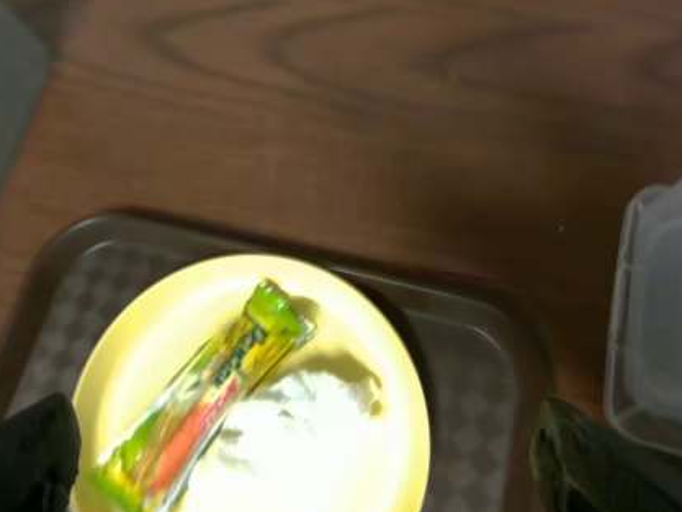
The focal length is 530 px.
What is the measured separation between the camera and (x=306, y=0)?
0.369 m

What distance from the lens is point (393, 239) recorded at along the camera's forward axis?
1.035 ft

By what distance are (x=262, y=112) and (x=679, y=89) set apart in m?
0.258

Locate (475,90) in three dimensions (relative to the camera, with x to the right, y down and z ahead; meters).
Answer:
(0.084, -0.105, 0.342)

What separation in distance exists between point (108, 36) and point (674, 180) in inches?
15.05

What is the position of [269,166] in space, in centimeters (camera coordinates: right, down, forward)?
(-4.6, -5.7, 33.3)

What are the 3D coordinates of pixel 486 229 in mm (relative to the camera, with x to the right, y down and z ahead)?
(84, -15, 315)

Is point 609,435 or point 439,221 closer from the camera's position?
point 609,435

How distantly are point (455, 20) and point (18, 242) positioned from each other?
1.057 feet

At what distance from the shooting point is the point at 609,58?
34.5 centimetres

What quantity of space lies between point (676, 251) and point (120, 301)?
12.30 inches

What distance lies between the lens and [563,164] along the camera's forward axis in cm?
32.5

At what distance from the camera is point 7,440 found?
0.248 feet

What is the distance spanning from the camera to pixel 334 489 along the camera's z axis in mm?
269

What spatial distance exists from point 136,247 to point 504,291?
0.217 m

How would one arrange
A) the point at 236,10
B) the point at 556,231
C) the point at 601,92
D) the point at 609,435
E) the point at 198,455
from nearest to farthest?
the point at 609,435, the point at 198,455, the point at 556,231, the point at 601,92, the point at 236,10

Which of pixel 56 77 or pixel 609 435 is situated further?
pixel 56 77

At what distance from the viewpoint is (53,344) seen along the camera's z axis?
0.302 m

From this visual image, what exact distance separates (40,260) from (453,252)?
0.812ft

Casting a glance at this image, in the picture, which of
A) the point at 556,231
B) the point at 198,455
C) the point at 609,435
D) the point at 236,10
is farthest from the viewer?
the point at 236,10

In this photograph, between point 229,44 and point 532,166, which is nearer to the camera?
point 532,166

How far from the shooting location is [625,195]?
1.041 feet

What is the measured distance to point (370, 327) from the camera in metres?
0.278
